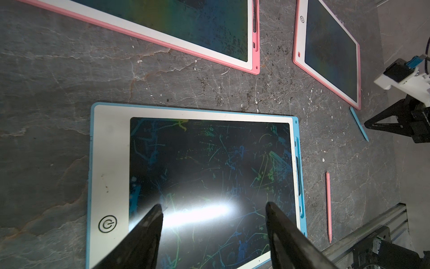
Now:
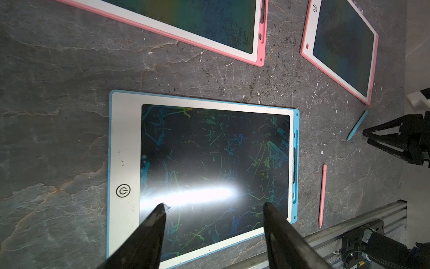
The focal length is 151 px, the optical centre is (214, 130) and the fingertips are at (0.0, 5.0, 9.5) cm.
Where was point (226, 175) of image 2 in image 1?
[228, 193]
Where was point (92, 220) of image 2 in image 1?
[65, 267]
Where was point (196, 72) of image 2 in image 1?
[191, 81]
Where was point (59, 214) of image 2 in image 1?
[19, 265]
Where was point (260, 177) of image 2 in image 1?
[265, 192]
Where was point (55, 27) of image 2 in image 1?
[25, 33]
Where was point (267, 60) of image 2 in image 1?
[262, 68]
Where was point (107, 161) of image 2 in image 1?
[88, 188]
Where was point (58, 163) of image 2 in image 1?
[21, 196]
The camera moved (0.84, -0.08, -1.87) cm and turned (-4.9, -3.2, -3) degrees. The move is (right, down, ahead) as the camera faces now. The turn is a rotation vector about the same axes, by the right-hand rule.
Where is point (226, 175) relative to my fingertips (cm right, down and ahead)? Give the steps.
In image 1: (228, 193)
Lens distortion: small
Without the rotation = (228, 193) rotated by (4.9, 3.2, 3) degrees = (233, 179)
Disparity in x = 233 - 226 = 7 px, too small to triangulate
Depth by eye ≈ 20.8 cm
Right of the camera ≈ 1.7 cm
Down from the camera ≈ 5.8 cm
From the fingertips = (right, down, depth) - fingertips = (1.7, 5.8, 20.8) - (0.0, 5.0, 9.5) = (1.7, 0.8, 11.3) cm
Between the fingers? no
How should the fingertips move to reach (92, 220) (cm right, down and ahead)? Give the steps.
In image 1: (65, 267)
Lens distortion: small
Without the rotation = (65, 267) rotated by (4.9, 3.2, 3) degrees = (84, 233)
Disparity in y = 233 - 220 = 13 px
Pixels from centre = 233 - 130 = 103 px
Depth = (focal length * move down - pixels from centre * move ahead) / disparity = (151 * (-0.08) - 103 * (-1.87)) / 13 = (-12.08 - (-192.61)) / 13 = 180.53 / 13 = 13.9 cm
Right of the camera ≈ -11.3 cm
Down from the camera ≈ 7.8 cm
From the fingertips = (right, down, depth) - fingertips = (-11.3, 7.8, 13.9) - (0.0, 5.0, 9.5) = (-11.3, 2.8, 4.4) cm
Between the fingers? no
